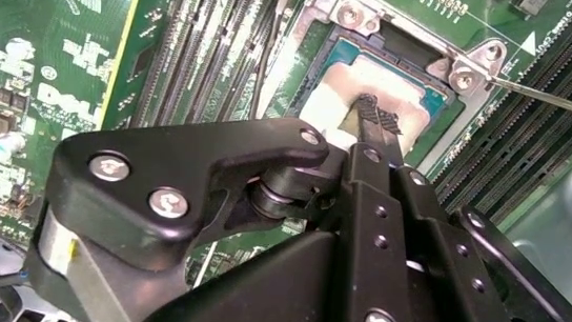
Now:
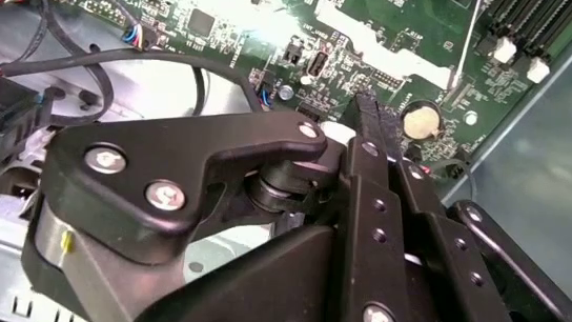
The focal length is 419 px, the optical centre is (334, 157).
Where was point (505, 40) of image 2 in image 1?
hidden
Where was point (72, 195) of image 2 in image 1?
on the gripper
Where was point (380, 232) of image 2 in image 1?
on the gripper
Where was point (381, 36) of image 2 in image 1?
hidden
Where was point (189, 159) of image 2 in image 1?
on the gripper
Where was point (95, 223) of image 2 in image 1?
on the gripper
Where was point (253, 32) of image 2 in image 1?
hidden
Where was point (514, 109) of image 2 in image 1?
hidden
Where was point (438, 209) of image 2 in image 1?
on the gripper
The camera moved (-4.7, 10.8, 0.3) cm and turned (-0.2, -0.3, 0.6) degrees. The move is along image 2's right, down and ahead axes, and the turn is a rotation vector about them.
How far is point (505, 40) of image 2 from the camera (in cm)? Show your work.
In image 1: hidden, so can't triangulate
Depth by eye ≈ 18.8 cm
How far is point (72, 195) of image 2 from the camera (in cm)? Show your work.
In image 1: it moves with the camera, so can't triangulate
Depth by eye ≈ 6.5 cm
